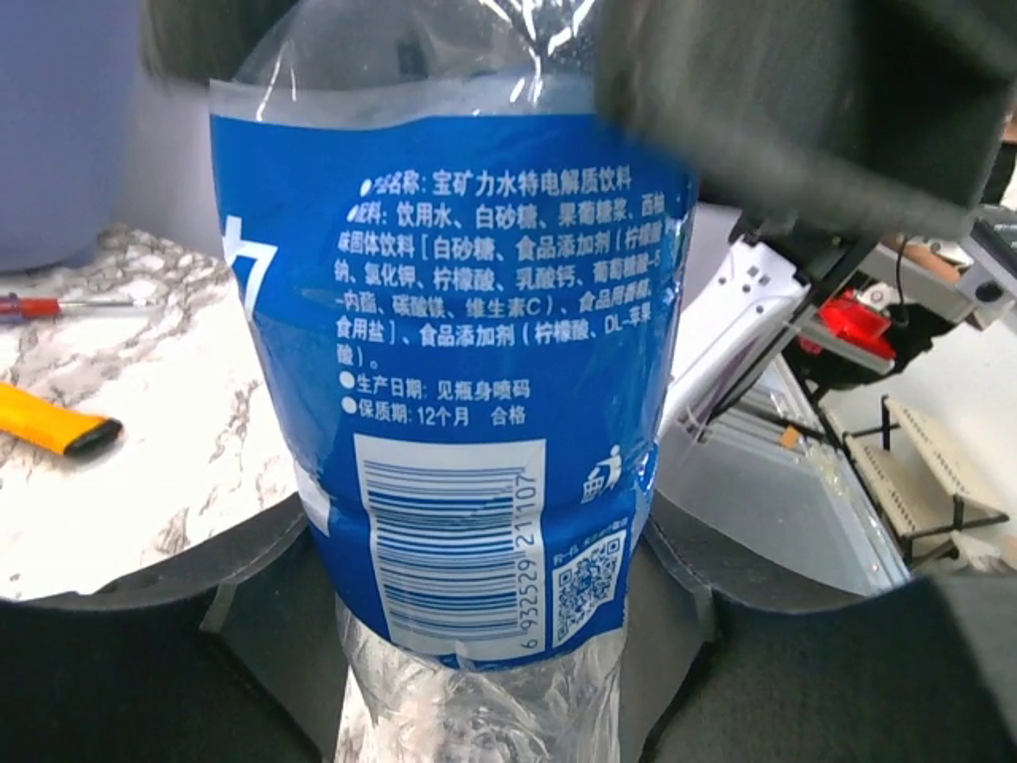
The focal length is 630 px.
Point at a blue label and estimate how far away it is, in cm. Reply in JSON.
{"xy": [461, 286], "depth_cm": 6.3}
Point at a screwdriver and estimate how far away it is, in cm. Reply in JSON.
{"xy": [16, 309], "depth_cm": 46.9}
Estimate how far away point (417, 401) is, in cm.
7.0
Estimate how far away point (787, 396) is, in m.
1.021
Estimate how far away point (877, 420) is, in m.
2.495
